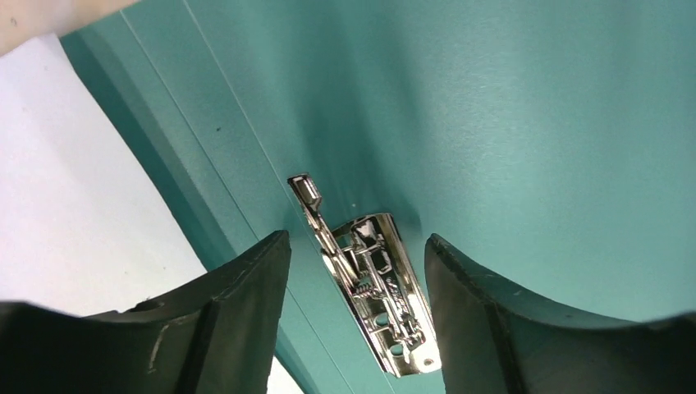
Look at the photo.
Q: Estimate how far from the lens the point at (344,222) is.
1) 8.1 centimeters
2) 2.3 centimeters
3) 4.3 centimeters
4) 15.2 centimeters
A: 4)
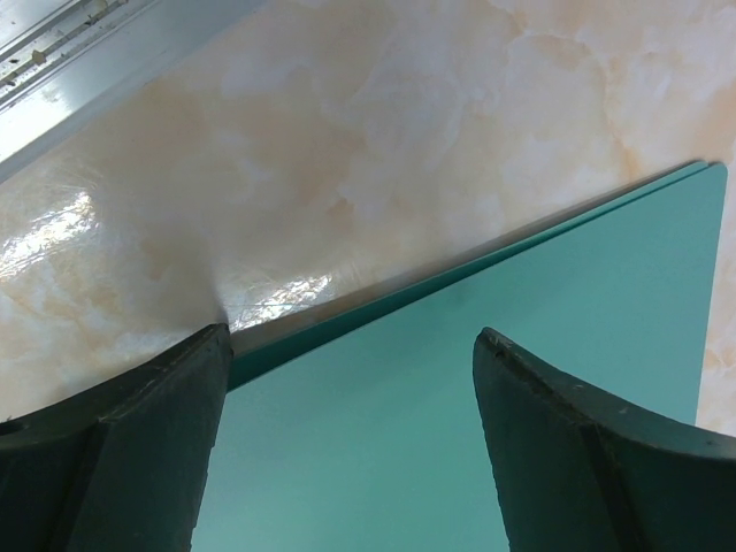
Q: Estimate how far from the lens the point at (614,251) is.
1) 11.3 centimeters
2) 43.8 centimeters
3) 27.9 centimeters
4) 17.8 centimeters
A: 4)
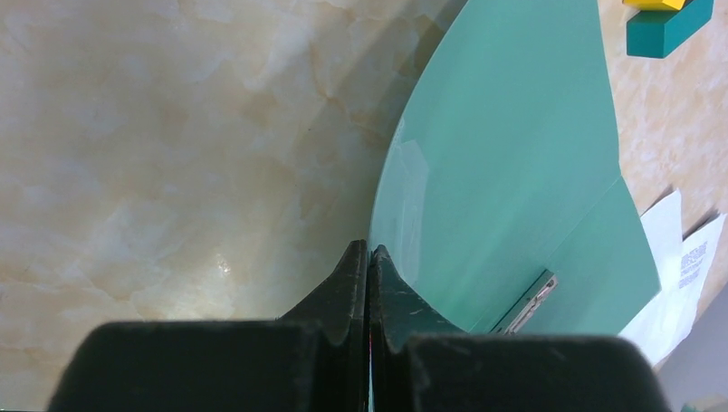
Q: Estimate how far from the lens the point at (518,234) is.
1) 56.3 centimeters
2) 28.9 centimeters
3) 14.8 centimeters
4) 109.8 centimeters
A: 2)
